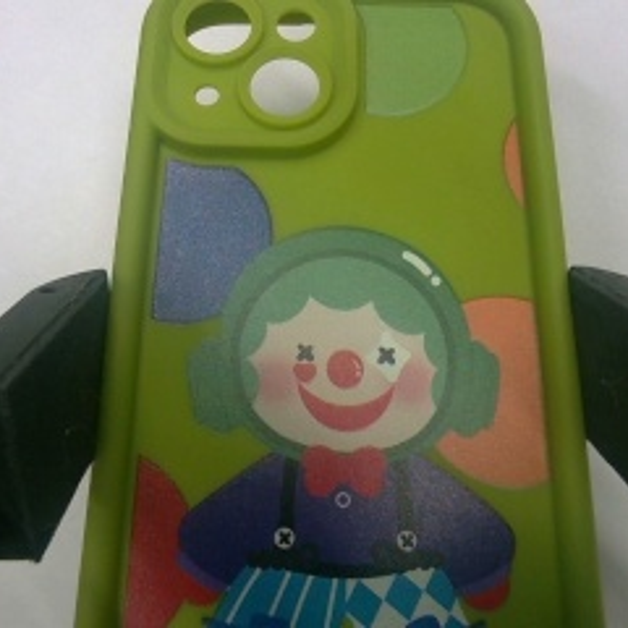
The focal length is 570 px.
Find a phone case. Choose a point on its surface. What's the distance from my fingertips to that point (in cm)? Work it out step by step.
Where the fingertips would meet: at (339, 346), depth ≈ 11.2 cm
Phone case: at (338, 477), depth ≈ 7.7 cm
Ahead = object depth - fingertip depth = 7.7 - 11.2 = -3.5 cm
Right of the fingertips ≈ -0.3 cm
Down from the fingertips ≈ 1.6 cm
Straight-line distance = sqrt(ahead^2 + right^2 + down^2) = sqrt((-3.5)^2 + (-0.3)^2 + 1.6^2) = 3.9 cm
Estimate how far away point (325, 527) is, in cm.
7.5
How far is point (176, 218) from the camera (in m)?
0.088
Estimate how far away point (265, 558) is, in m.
0.074
